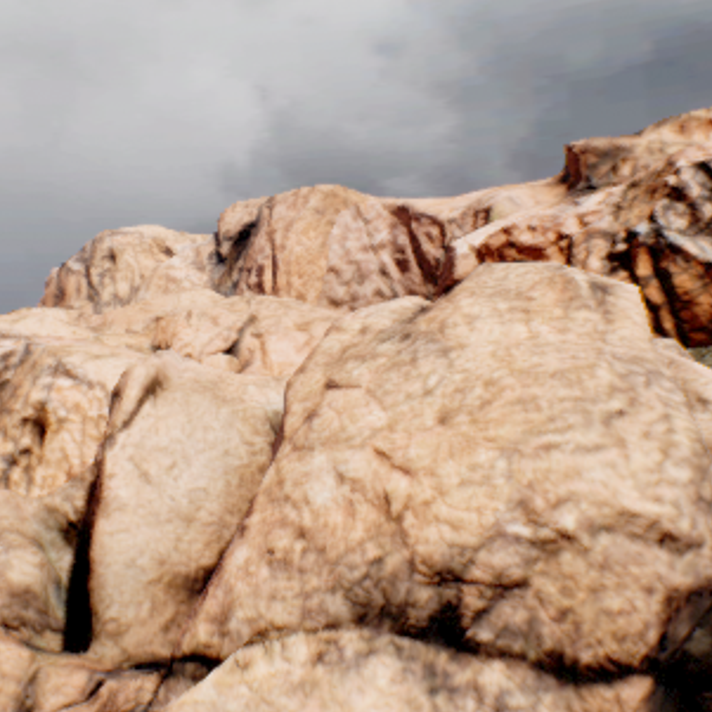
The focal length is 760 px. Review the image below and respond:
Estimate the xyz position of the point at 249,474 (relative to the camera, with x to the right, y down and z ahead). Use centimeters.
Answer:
(-104, 107, 729)

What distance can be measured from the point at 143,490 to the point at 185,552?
636mm

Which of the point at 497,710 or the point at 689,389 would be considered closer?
the point at 497,710

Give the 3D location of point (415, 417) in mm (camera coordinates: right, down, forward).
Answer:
(300, 312, 4392)

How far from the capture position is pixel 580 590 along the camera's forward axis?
3.67 meters

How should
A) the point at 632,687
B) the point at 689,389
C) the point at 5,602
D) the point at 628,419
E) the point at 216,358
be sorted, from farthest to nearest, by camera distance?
the point at 216,358 → the point at 5,602 → the point at 689,389 → the point at 628,419 → the point at 632,687

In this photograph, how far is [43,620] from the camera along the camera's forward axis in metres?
7.76

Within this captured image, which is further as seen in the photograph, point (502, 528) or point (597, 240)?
point (597, 240)

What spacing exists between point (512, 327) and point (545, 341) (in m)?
0.26

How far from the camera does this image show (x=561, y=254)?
62.7m

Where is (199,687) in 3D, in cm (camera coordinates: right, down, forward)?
(-80, 159, 392)

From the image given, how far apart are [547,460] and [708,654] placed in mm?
1030

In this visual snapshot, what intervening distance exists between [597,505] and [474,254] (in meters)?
73.8

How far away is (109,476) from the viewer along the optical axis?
671 centimetres

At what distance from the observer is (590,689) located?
3614mm

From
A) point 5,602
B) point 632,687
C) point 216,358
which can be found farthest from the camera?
point 216,358

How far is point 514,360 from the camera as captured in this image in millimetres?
4400

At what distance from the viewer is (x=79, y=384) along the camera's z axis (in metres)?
48.2

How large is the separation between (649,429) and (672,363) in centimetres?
233

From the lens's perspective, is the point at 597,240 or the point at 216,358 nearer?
the point at 597,240

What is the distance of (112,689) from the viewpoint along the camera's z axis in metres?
5.23

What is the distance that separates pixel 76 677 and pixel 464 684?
3.20 meters

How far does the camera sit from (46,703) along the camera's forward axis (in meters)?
5.37
